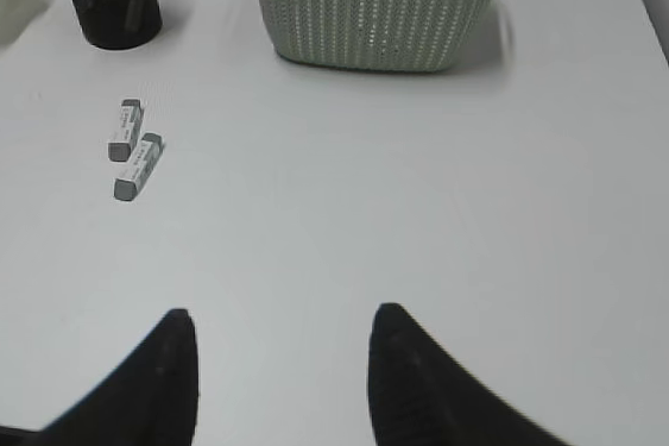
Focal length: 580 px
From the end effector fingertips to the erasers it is 0.369 m.
